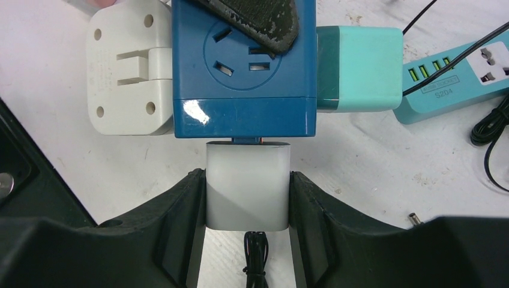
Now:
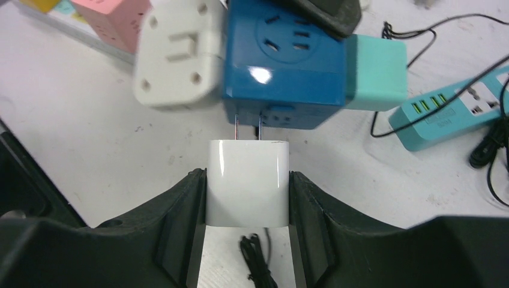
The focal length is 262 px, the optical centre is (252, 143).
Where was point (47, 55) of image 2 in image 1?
[26, 12]
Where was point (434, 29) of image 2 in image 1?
out of view
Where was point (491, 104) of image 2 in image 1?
[507, 70]
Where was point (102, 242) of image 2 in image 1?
on the gripper
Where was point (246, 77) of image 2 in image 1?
moved
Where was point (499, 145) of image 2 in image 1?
[507, 120]
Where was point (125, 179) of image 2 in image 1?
[104, 146]
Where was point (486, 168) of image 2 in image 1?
[487, 146]
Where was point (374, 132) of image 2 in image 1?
hidden
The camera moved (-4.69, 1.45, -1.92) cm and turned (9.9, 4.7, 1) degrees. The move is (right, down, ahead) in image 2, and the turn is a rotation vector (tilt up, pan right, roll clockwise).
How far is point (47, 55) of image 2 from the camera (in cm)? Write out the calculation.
In image 1: (26, 12)
Lens distortion: small
With the camera's turn undone = (26, 12) rotated by (-9.9, -4.7, -1) degrees = (2, 61)
Shift in x = 2 − 47 = -45 px
Pixels from centre = 2 − 252 = -250 px
Depth = (focal length × move right − pixels from centre × move ahead) ÷ shift = (262 × (-4.69) − (-250) × (-1.92)) ÷ (-45) = (-1228.78 − 480) ÷ (-45) = -1708.78 ÷ (-45) = 38.0 cm
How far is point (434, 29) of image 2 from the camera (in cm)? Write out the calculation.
In image 1: out of view, so can't triangulate
Estimated depth ≈ 34.4 cm
